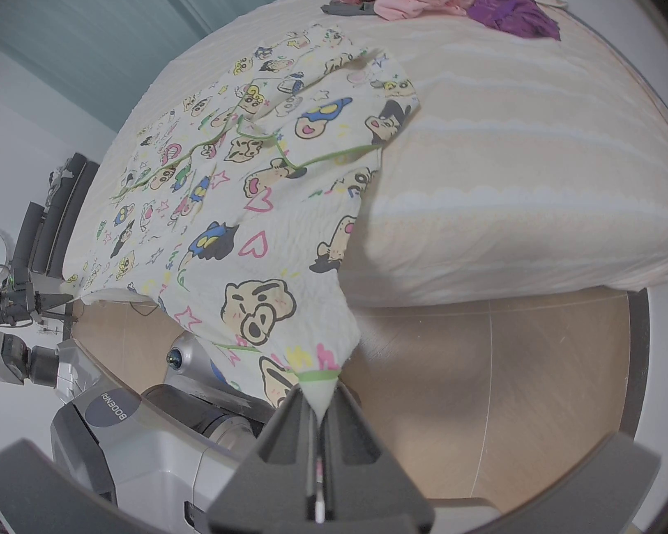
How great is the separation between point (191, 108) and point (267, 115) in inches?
9.33

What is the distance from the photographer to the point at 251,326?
0.097 metres

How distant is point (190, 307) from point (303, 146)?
15.0 cm

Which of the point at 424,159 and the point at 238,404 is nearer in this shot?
the point at 424,159

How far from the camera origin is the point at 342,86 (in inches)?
8.23

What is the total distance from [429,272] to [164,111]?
73.3 centimetres

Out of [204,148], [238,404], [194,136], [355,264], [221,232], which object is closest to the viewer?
[221,232]

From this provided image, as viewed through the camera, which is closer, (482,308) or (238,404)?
(238,404)

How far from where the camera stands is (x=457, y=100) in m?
0.165

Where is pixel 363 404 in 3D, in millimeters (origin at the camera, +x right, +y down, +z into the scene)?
(82, 348, 481)

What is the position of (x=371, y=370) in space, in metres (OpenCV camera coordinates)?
(0.098, 0.259, 0.504)

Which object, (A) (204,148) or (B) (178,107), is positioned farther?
(B) (178,107)

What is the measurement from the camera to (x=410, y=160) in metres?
0.161

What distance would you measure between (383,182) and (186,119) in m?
0.402

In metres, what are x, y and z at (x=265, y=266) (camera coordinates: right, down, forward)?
(-0.038, -0.001, 0.115)

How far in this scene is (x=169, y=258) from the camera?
15.2 centimetres

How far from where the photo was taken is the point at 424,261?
0.175 meters

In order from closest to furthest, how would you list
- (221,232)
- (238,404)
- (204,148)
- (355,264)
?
1. (221,232)
2. (355,264)
3. (204,148)
4. (238,404)

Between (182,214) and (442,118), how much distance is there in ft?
0.884

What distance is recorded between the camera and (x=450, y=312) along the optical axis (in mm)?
504

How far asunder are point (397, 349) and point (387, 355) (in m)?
0.030

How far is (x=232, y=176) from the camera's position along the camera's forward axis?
0.584 ft

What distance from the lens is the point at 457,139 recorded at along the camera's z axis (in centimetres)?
15.6
